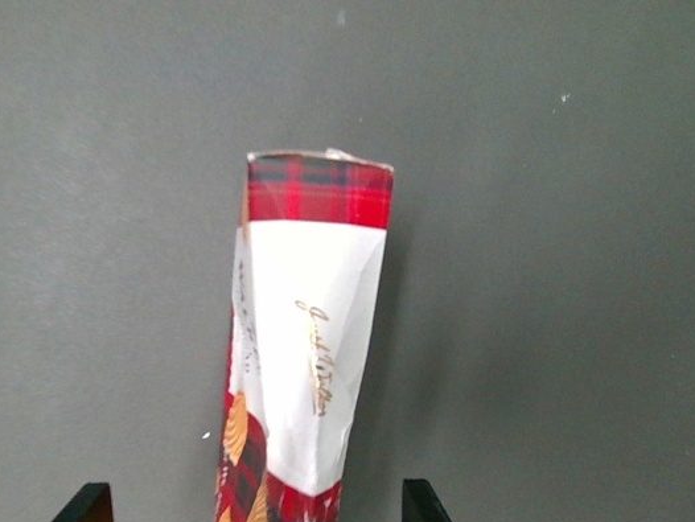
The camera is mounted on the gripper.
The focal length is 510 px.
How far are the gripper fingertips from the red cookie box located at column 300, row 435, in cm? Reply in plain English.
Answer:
4.9 cm, roughly.
